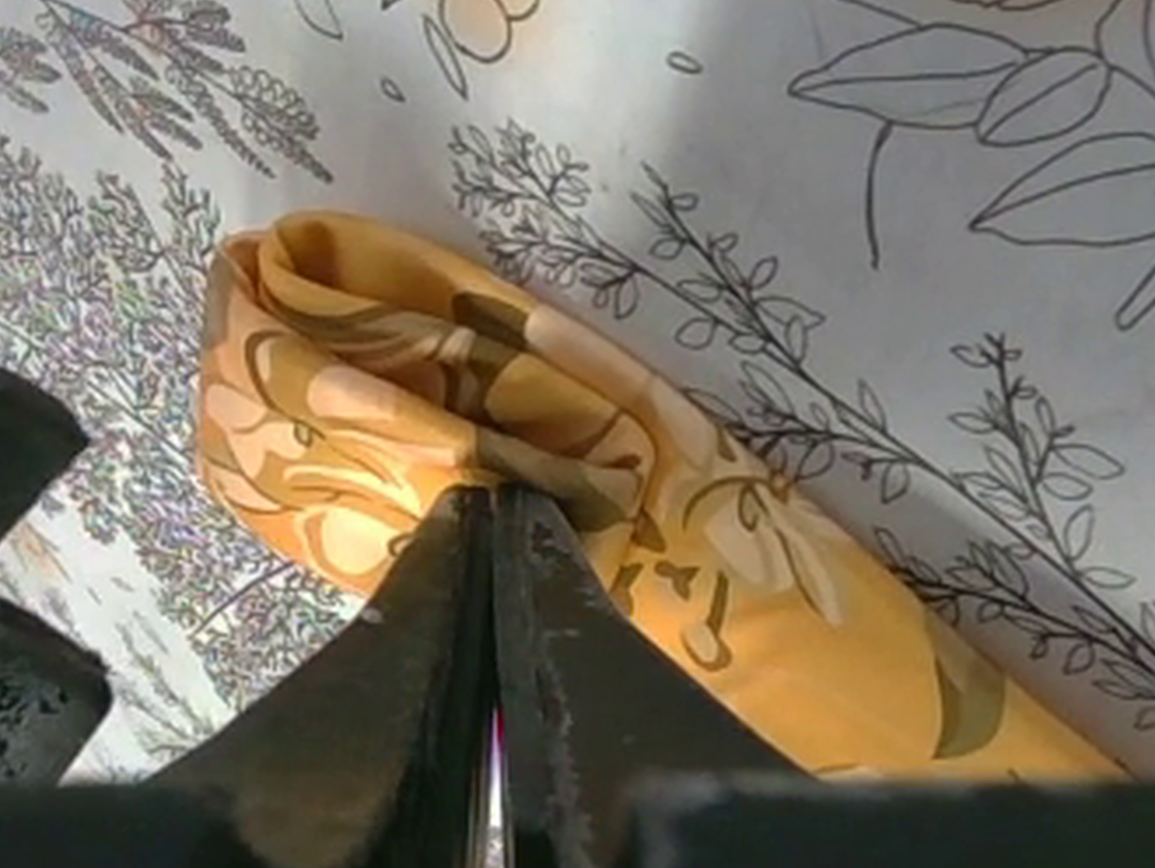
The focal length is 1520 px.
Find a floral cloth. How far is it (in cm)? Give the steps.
Pixel: (400, 383)
Edge pixels: (206, 334), (1066, 725)
Size in pixels = sqrt((1066 - 206)^2 + (725 - 334)^2) = 945 px
Actual size: about 8.6 cm
Distance from the camera = focal length * actual size / size in pixels = 1520 * 8.6 / 945 = 13.8 cm
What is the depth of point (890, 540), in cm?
13.5
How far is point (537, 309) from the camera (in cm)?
14.5
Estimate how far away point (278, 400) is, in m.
0.15
